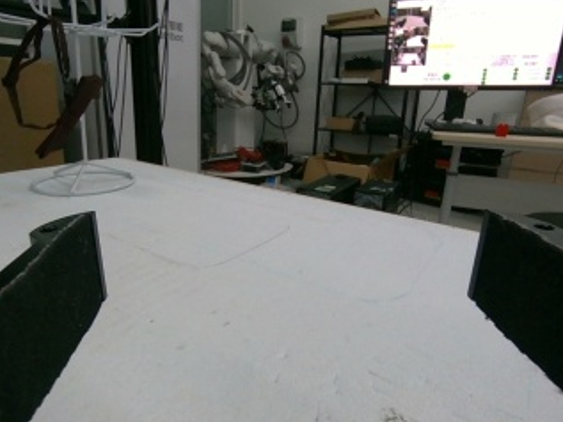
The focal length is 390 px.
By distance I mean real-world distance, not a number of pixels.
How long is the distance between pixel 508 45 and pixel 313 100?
2032 millimetres

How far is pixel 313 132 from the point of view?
351.0 cm

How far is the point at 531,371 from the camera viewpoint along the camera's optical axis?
0.208 m

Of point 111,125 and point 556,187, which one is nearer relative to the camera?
point 111,125

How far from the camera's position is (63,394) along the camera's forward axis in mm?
166

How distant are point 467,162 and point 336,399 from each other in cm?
257.5

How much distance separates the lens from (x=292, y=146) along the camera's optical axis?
361.6 centimetres

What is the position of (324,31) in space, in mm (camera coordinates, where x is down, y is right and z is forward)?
(-1352, 312, 2924)

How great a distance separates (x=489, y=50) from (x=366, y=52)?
1724 mm

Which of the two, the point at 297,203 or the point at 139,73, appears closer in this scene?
the point at 297,203

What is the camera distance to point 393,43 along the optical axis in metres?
1.632

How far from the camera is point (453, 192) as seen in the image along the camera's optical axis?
177.1cm

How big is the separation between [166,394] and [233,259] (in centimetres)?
14.9

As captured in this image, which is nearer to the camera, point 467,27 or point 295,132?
point 467,27

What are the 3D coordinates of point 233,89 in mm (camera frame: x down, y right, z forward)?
(-917, -366, 2884)

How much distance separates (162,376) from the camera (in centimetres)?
18.3

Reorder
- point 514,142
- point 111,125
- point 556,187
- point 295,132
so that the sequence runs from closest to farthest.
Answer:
point 514,142
point 111,125
point 556,187
point 295,132

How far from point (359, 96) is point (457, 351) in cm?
324.6

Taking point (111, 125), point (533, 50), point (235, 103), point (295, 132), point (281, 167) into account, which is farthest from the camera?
point (295, 132)

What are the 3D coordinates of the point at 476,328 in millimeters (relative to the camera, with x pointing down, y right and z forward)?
(71, 116, 241)

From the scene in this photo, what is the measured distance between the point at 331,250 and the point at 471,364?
0.492ft

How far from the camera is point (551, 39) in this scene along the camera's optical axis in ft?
4.774

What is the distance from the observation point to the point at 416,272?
1.025ft
